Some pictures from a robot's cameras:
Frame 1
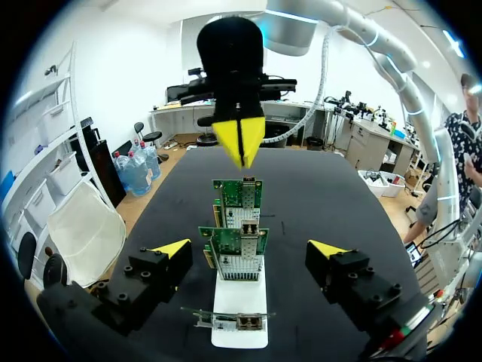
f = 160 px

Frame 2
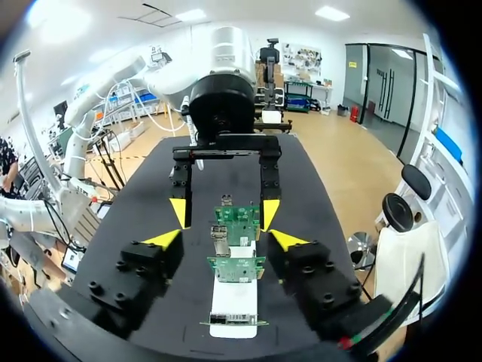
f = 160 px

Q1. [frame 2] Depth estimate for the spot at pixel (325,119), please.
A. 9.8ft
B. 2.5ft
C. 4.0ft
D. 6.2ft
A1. A.

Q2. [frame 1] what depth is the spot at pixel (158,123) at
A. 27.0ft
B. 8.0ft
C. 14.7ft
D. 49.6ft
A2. B.

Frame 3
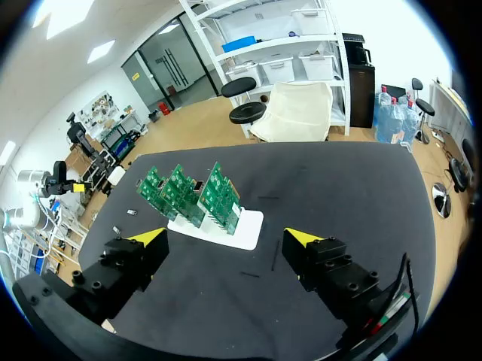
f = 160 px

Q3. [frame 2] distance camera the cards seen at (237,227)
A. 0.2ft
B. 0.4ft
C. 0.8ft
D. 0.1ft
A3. C.

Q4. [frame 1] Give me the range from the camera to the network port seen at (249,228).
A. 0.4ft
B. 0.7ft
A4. A.

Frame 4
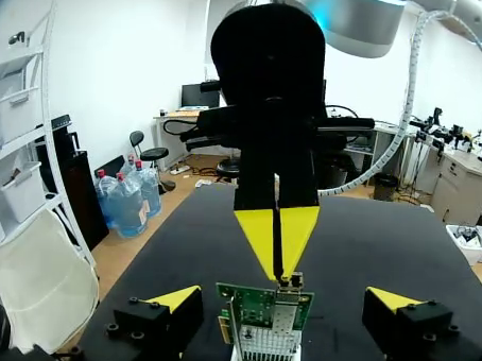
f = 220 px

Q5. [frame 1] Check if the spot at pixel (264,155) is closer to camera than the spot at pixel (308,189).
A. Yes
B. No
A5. B.

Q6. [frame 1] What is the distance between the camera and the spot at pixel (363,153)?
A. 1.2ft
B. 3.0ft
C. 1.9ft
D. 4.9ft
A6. D.

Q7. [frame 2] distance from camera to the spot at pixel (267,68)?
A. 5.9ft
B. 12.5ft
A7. A.

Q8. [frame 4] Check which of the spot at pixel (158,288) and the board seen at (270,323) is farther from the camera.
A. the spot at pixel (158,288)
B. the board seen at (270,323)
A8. A.

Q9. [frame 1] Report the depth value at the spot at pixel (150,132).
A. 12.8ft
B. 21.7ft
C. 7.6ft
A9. C.

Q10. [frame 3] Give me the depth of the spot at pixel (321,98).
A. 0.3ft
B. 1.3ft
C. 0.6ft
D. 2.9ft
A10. D.

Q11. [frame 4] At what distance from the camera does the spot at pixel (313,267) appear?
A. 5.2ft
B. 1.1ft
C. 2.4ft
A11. B.

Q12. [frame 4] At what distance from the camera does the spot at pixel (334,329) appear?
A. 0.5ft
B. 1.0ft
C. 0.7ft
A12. C.

